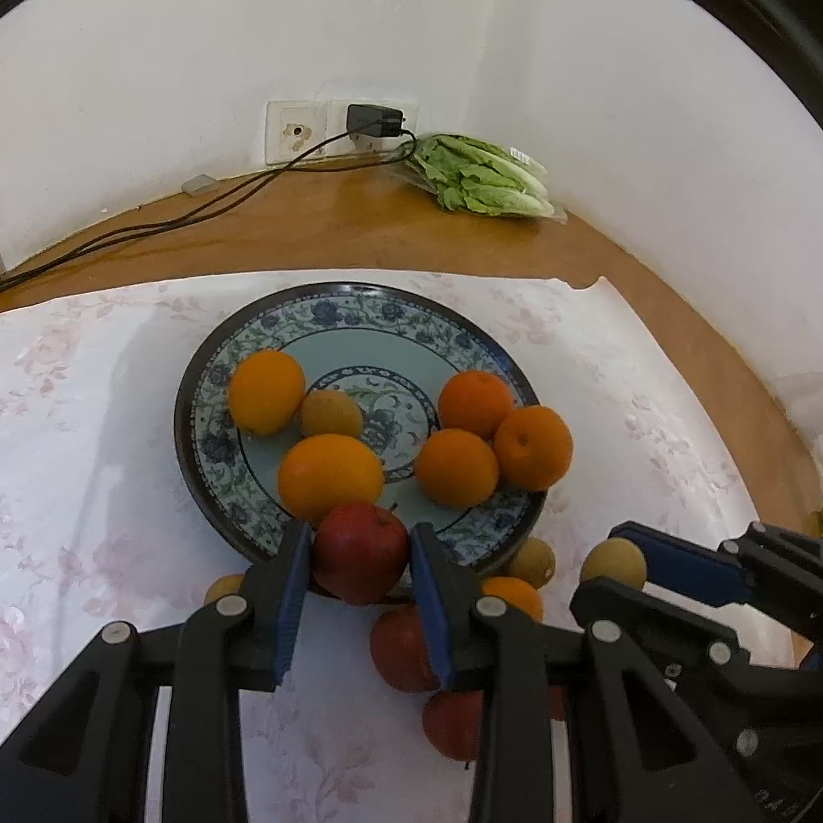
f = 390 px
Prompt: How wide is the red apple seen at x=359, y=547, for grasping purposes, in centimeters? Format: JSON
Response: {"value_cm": 2.9}

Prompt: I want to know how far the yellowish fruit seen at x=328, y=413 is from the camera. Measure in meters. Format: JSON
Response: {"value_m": 0.154}

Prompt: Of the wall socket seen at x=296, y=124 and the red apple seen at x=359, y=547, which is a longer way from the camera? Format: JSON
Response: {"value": "wall socket"}

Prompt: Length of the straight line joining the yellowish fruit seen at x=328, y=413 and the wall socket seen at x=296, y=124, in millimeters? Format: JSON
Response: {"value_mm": 430}

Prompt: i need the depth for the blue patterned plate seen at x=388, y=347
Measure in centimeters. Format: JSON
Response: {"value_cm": 21.3}

